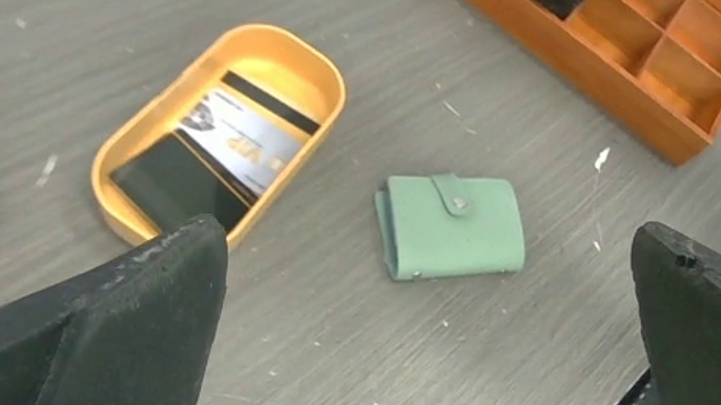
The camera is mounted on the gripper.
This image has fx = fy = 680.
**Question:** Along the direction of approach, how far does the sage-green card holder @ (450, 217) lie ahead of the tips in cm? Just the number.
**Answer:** 20.2

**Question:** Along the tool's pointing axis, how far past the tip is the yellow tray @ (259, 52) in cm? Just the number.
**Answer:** 31.6

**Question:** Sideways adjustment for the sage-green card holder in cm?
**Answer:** right 1.1

